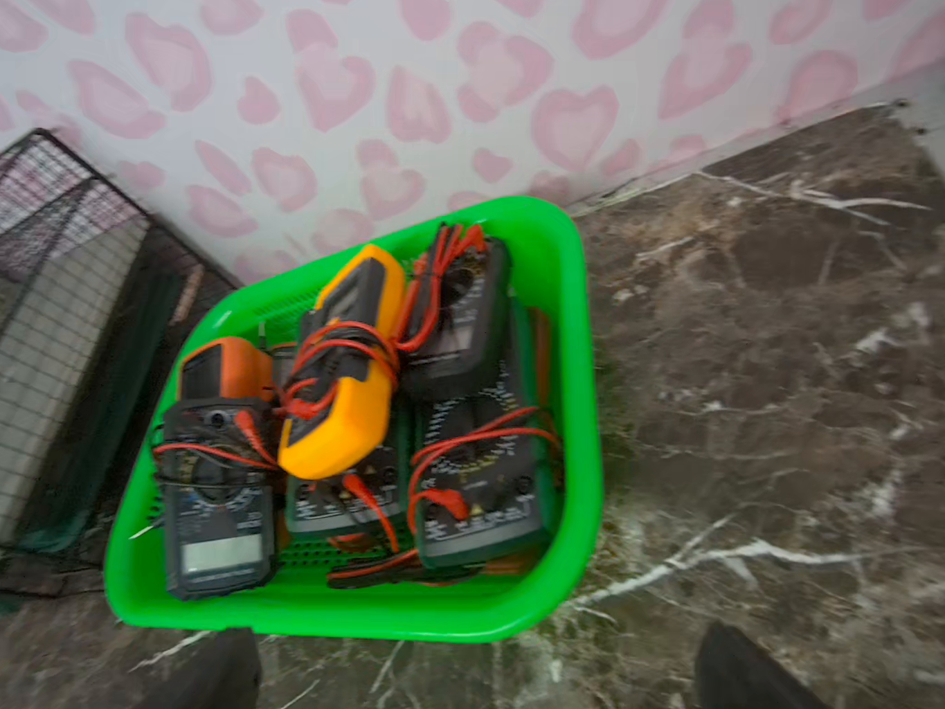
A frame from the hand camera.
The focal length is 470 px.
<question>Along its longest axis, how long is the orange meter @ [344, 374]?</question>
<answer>14.6 cm</answer>
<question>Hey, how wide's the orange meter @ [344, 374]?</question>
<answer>6.0 cm</answer>
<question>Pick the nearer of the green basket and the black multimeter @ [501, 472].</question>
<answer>The green basket</answer>
